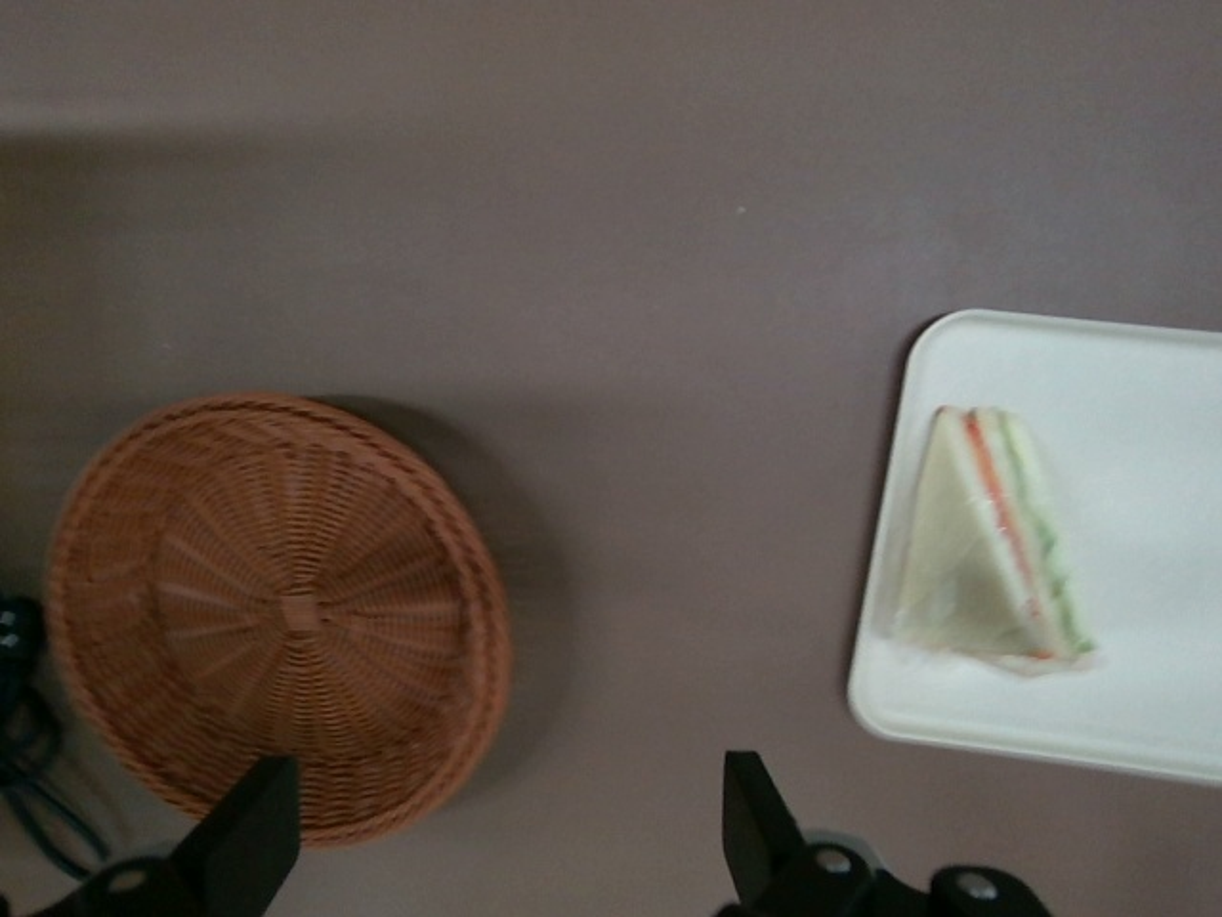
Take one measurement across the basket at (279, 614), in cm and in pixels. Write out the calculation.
Physical size ≈ 28.9 cm
Edge pixels: (50, 561), (509, 669)
Size in pixels = √((509 - 50)² + (669 - 561)²) = 472 px
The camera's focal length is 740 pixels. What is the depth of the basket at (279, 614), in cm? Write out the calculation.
Distance from the camera = focal length · physical size / size in pixels = 740 · 28.9 / 472 = 45.3 cm
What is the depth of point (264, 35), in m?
0.433
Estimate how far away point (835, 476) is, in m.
0.449
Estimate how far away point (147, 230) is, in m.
0.461
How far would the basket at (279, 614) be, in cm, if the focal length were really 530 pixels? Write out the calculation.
Distance from the camera = focal length · physical size / size in pixels = 530 · 28.9 / 472 = 32.5 cm
